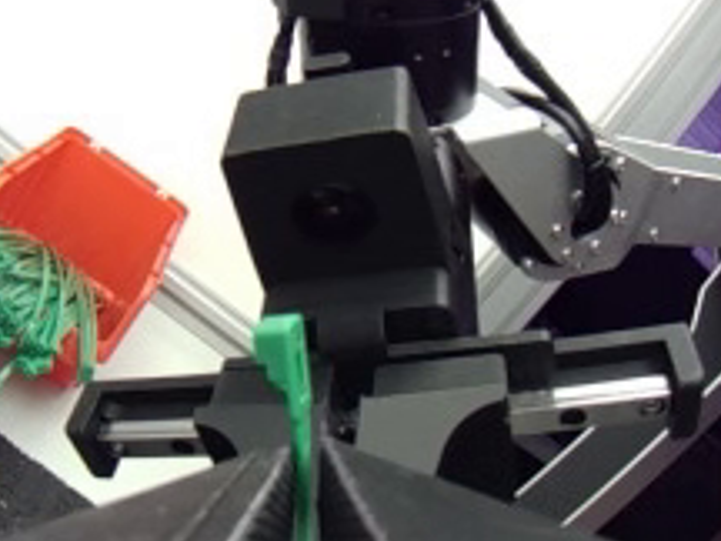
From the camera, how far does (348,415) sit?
18.2 centimetres

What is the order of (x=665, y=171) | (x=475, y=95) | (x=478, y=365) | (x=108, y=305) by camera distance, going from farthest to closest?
(x=108, y=305) > (x=665, y=171) > (x=475, y=95) > (x=478, y=365)

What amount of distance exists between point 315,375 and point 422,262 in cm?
3.7

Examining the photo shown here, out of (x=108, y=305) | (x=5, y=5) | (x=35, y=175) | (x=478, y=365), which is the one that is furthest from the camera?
(x=5, y=5)

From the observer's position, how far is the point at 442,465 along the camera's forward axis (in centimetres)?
15.0

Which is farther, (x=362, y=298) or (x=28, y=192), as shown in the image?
(x=28, y=192)

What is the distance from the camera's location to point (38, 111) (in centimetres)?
78.2

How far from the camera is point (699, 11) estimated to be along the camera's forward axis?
0.714 metres

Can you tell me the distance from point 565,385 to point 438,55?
0.299 feet

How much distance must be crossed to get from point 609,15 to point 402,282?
2.255ft

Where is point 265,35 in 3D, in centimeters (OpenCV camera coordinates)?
(-9.7, -24.6, 75.9)

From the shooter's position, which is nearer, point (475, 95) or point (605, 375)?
point (605, 375)

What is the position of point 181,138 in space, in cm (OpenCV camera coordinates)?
(-19.1, -14.2, 79.1)

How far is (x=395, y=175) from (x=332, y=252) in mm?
27

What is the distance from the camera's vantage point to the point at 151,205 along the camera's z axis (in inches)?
27.19

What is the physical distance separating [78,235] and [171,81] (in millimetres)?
202

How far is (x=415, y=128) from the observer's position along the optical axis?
0.162 meters

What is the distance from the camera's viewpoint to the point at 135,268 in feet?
2.300

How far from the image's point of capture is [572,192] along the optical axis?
0.878 feet

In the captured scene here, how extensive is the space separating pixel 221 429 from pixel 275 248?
0.044 meters

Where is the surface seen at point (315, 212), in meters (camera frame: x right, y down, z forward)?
(-0.010, -0.013, 0.169)

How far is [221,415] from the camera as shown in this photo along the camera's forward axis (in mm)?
165

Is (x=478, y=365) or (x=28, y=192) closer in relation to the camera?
(x=478, y=365)
